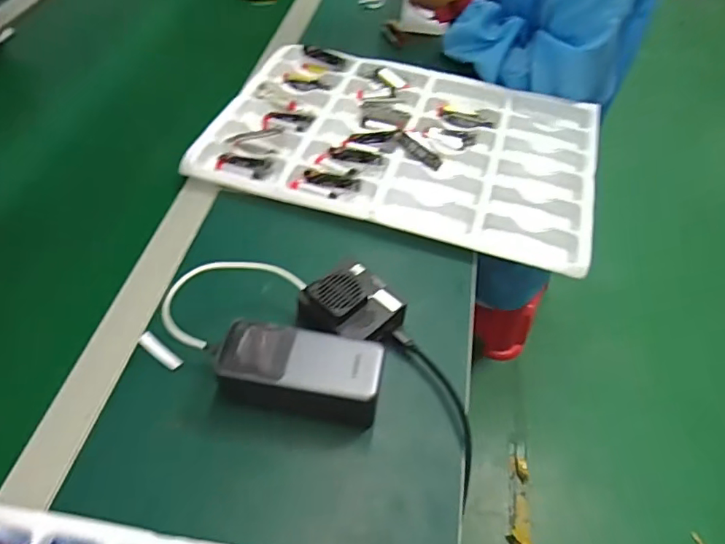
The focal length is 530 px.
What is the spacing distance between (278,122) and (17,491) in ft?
1.530

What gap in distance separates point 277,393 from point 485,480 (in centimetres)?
85.8

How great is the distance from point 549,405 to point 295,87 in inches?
81.17

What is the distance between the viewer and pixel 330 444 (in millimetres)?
437

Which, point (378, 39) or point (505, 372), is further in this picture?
point (505, 372)

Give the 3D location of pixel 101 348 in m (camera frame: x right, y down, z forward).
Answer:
(-0.229, 0.068, 0.470)

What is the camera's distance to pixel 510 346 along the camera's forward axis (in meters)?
1.337

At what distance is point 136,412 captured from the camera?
0.439 meters

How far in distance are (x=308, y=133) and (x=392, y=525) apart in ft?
1.485

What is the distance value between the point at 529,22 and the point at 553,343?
6.385 feet

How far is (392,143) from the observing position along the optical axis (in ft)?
2.116

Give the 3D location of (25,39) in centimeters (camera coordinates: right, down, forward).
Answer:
(-51.9, -35.8, 82.2)

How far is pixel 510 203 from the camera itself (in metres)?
0.598

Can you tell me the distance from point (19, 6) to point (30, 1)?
0.019 metres

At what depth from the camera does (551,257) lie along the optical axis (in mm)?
561

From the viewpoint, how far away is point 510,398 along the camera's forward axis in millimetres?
1266

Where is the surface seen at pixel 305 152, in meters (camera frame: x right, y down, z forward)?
(-0.068, -0.144, 0.643)

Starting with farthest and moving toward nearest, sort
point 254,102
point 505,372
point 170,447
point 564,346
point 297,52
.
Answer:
point 564,346 → point 505,372 → point 297,52 → point 254,102 → point 170,447

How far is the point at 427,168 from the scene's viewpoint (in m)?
0.630

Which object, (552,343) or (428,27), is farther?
(552,343)

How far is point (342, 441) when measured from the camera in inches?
17.24

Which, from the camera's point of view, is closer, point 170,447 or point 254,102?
point 170,447

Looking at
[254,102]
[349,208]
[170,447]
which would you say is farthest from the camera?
[254,102]
